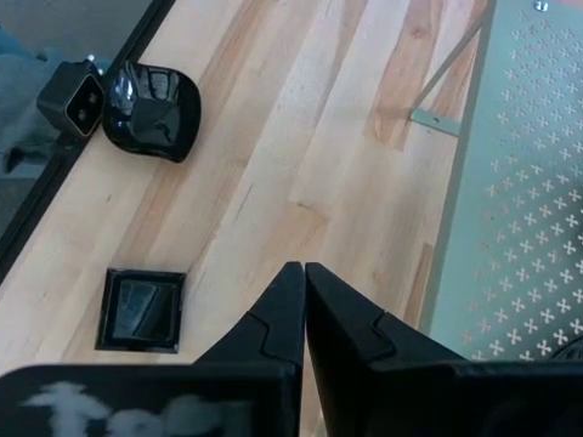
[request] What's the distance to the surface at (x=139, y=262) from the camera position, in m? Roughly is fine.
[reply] 0.32 m
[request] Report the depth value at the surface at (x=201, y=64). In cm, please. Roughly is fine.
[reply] 39 cm
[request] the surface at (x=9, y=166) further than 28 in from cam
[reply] No
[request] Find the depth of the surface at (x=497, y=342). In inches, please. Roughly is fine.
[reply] 8 in
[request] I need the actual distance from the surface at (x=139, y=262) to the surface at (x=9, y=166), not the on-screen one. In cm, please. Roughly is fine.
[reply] 39 cm
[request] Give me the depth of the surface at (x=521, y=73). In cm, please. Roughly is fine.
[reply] 24 cm
